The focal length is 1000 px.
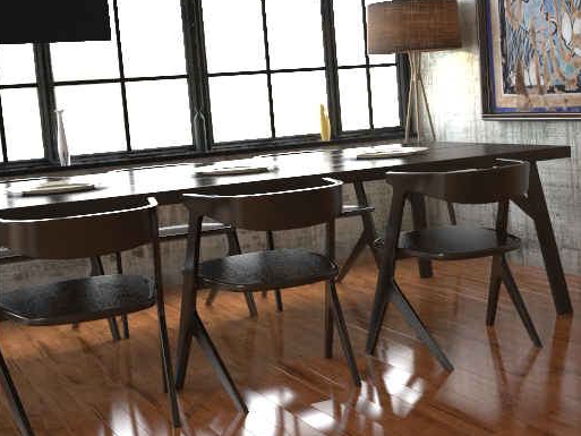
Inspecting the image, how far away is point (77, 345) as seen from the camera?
6.16m

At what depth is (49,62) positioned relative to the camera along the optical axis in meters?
7.45

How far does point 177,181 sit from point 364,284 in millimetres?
2350

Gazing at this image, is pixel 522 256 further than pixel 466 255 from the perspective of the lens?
Yes

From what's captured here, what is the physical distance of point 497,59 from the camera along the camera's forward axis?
293 inches

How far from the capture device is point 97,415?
4773 mm

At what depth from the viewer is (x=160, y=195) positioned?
4.85 m

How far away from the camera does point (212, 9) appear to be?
7920 mm

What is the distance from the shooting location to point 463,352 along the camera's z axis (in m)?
5.26

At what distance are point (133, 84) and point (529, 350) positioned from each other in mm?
3910

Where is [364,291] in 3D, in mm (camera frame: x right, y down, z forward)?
(519, 517, 7040)

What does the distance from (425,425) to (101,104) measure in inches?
170

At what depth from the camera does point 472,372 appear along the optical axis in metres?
4.90

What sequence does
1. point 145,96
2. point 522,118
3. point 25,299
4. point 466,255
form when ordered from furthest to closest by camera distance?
point 145,96
point 522,118
point 466,255
point 25,299

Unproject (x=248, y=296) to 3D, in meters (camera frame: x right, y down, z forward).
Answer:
(-0.27, 0.51, 6.59)

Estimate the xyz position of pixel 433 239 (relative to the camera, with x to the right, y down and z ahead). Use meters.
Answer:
(0.77, 0.12, 5.34)

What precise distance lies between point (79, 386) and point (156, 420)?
32.4 inches

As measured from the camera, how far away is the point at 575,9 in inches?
258

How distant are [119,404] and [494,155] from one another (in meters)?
2.43

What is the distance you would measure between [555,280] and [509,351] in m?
0.87

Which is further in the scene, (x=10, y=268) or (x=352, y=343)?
(x=10, y=268)

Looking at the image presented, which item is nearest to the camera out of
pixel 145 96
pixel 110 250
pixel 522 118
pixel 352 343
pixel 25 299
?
pixel 110 250

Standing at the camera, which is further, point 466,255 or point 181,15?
point 181,15
